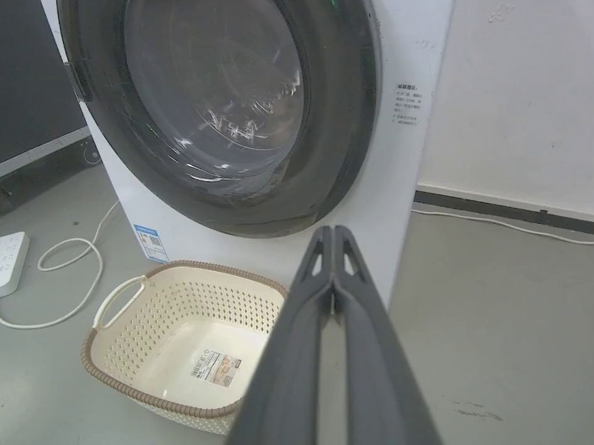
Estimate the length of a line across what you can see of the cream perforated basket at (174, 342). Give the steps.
Actual size ≈ 25.4 cm
Opposite edges: (147, 407), (208, 263)
Size in the image = √((208 − 147)² + (407 − 263)²) = 156 px
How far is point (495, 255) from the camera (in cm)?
83.3
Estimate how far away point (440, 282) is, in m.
0.761
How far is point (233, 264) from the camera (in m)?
0.656
